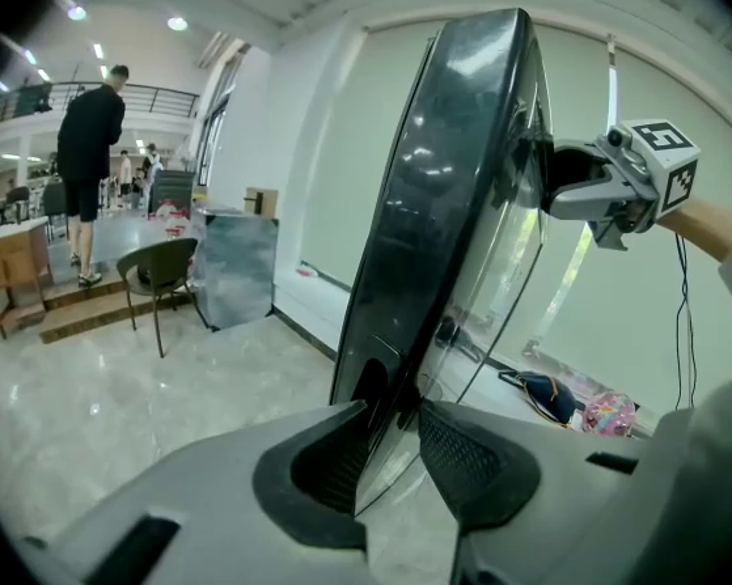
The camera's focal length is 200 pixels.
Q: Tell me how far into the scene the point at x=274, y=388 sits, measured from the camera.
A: Approx. 3.4 feet
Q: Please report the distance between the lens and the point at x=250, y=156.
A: Approx. 5.3 feet
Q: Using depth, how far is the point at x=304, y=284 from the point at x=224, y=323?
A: Approx. 2.2 feet
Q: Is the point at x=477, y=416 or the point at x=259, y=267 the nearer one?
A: The point at x=477, y=416
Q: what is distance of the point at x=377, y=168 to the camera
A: Approx. 3.7 feet
